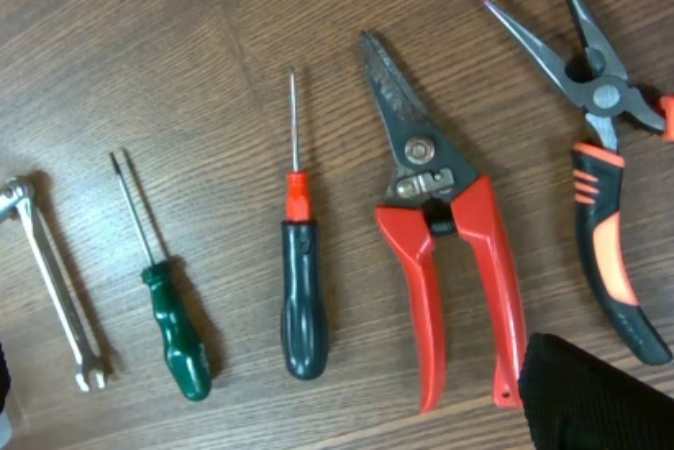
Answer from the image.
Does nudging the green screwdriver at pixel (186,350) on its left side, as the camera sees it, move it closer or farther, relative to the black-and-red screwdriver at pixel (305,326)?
closer
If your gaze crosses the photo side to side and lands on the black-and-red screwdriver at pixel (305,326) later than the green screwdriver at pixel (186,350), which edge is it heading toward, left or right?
right
